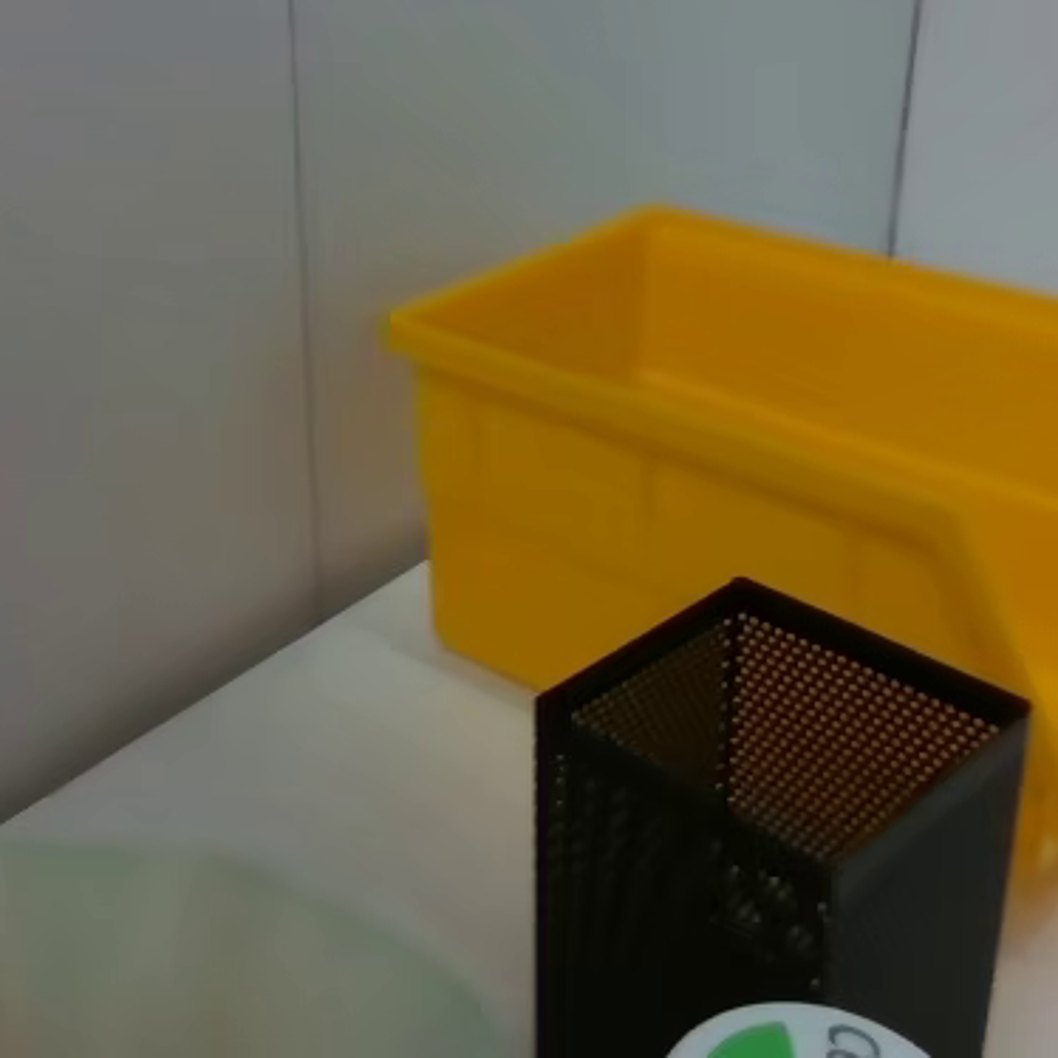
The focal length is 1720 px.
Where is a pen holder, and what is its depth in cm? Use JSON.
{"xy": [782, 861], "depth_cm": 31.1}
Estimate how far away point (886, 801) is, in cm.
37.8
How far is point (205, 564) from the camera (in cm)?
55.6
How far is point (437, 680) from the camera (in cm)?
55.1
